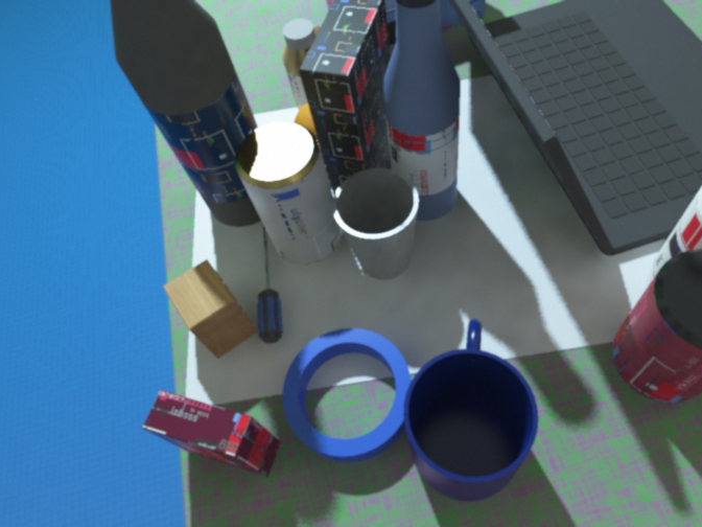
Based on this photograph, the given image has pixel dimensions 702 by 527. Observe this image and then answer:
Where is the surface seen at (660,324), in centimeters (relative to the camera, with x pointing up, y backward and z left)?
(-3.9, -33.9, -19.6)

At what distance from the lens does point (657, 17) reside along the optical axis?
59.8 centimetres

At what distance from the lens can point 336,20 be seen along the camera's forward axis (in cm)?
41.9

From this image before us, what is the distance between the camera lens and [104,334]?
5.077 ft

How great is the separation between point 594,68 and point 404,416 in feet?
1.44

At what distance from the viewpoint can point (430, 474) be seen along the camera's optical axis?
35.2 centimetres

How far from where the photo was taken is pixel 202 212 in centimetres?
56.4

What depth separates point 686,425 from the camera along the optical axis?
39.9cm

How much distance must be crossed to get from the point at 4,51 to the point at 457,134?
2429 mm

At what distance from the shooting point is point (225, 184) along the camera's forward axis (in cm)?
49.2

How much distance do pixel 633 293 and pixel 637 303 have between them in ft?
0.27

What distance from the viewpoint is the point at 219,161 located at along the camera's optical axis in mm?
468

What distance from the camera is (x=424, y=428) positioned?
16.65 inches

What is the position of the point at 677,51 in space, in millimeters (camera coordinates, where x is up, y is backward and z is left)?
(225, -568, -346)

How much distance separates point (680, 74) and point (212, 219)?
0.50 meters

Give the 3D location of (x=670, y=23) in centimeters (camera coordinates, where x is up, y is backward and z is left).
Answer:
(26.4, -59.1, -35.2)

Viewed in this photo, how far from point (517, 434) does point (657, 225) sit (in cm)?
22.6
